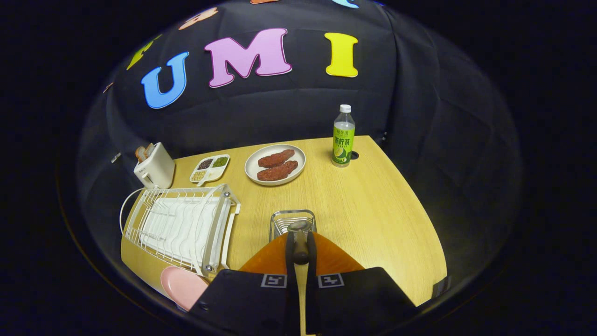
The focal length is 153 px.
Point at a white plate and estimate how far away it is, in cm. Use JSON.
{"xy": [275, 164], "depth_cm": 48.2}
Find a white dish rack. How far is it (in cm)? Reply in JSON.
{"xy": [180, 224], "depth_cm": 30.7}
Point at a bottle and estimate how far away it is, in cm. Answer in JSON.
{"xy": [343, 136], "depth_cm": 39.2}
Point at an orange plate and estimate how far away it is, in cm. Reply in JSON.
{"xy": [336, 259], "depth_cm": 8.6}
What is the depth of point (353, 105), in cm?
65.4
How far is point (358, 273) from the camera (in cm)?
6.2
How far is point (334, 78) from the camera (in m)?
0.546
